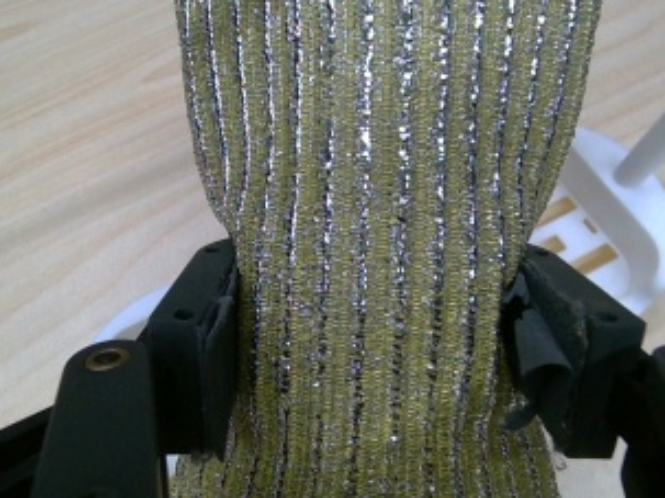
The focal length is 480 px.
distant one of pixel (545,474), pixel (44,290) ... pixel (44,290)
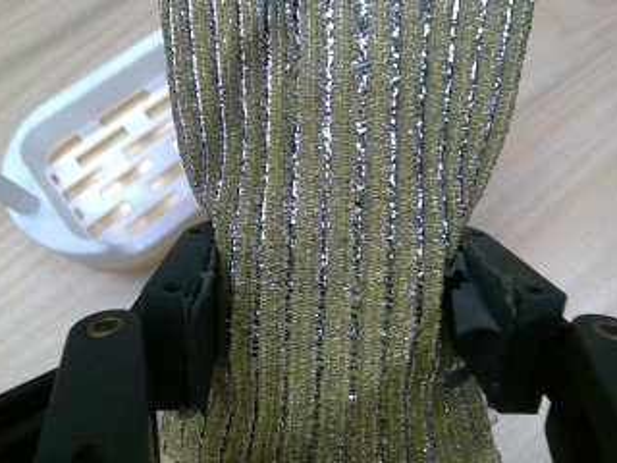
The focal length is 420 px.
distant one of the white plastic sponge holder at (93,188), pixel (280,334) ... the white plastic sponge holder at (93,188)
